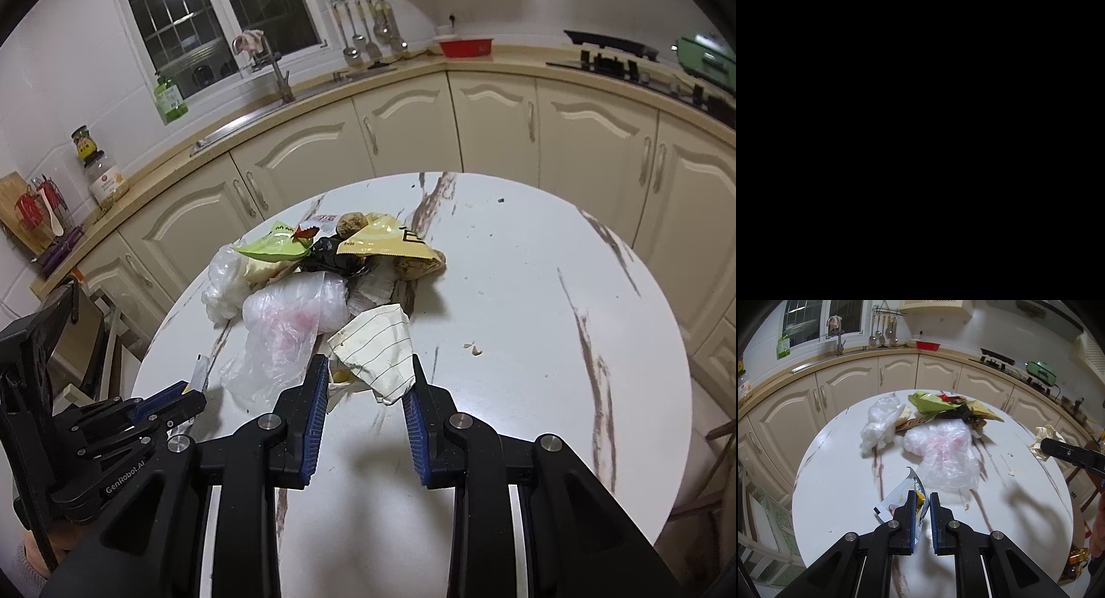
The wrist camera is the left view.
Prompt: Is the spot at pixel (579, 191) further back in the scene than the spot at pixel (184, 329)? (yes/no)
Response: yes

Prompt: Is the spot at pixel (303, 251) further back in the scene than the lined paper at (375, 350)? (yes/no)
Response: yes

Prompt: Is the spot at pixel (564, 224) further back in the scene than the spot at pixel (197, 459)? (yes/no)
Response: yes

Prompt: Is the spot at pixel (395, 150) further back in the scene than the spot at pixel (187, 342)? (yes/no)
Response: yes

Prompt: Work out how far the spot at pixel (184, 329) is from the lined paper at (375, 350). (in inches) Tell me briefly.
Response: Straight-line distance, the spot at pixel (184, 329) to the lined paper at (375, 350): 12.1 inches.

